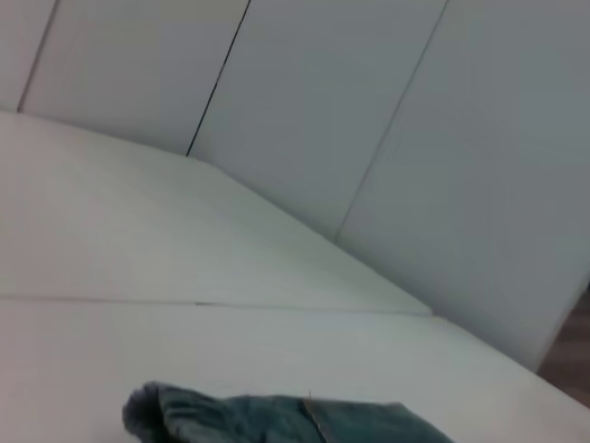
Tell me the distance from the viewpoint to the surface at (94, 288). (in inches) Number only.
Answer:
22.0
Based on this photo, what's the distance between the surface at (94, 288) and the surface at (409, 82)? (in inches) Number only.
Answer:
26.6
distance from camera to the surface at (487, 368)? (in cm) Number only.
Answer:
82.0
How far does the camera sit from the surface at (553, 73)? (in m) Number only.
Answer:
0.931
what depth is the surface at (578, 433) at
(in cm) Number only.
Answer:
72.9
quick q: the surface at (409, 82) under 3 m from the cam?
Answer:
yep
